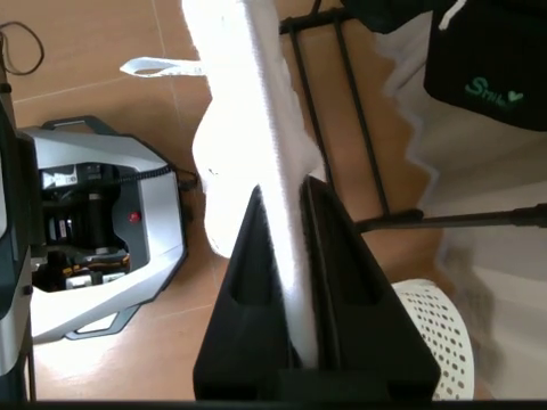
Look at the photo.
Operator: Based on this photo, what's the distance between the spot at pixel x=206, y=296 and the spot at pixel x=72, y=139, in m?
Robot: 0.626 metres
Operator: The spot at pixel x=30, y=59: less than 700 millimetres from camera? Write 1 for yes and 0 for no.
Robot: 0
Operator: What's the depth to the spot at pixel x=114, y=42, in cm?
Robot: 119.7 centimetres
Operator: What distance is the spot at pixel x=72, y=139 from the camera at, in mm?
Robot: 965 millimetres
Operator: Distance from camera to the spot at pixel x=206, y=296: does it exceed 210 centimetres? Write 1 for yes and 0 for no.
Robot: 0
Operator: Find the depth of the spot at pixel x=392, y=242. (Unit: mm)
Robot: 1265 millimetres
